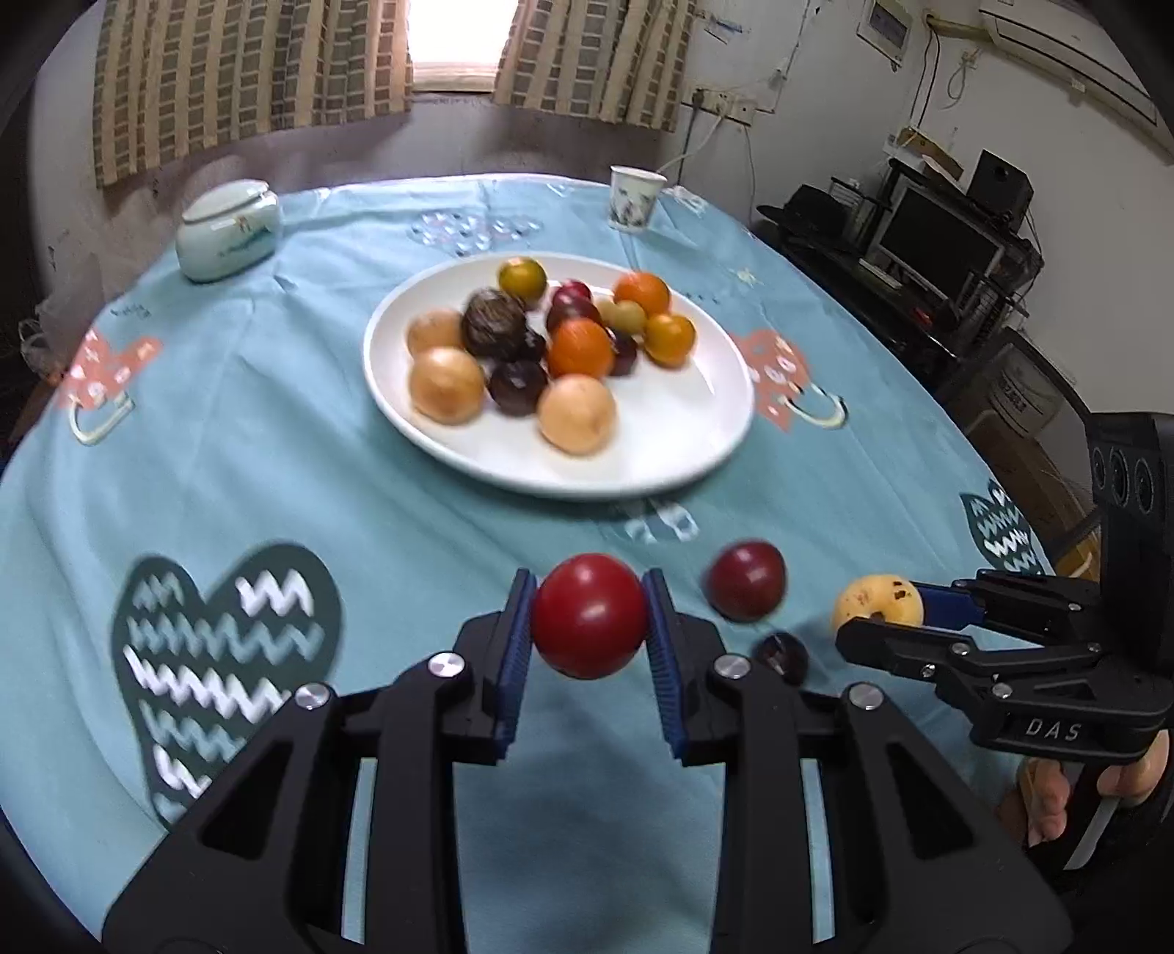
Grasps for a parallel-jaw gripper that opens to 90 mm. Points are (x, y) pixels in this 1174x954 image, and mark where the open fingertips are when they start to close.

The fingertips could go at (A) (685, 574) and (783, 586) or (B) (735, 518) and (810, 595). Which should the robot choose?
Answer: A

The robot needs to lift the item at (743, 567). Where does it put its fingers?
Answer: [[698, 549], [779, 633]]

